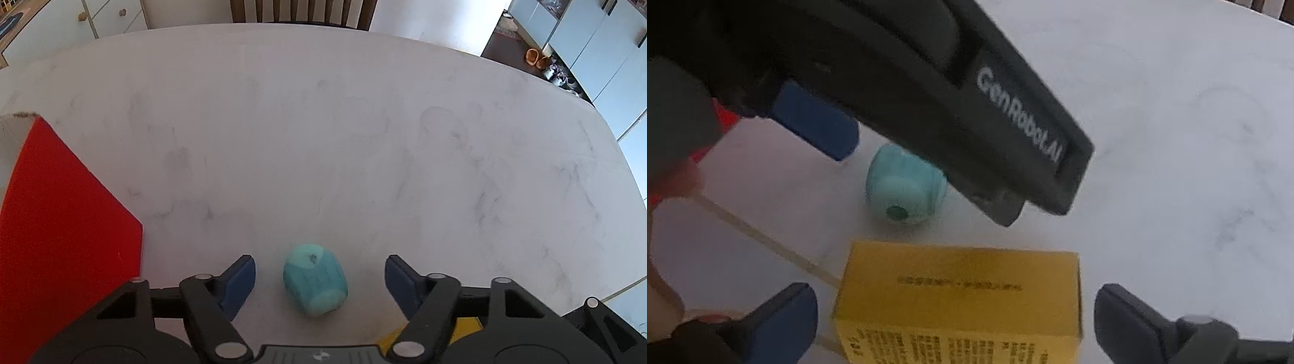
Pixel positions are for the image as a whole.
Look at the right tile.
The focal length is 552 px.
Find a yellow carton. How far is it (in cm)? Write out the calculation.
Position in the image: (961, 315)
Endpoints: (834, 304), (1082, 319)
Span in pixels = √((1082 - 834)² + (319 - 304)²) = 248 px
Actual span ≈ 7.0 cm
Distance from the camera = focal length × actual span / span in pixels = 552 × 7.0 / 248 = 15.6 cm
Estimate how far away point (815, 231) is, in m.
0.211
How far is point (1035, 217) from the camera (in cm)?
21.2
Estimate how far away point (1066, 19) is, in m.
0.319
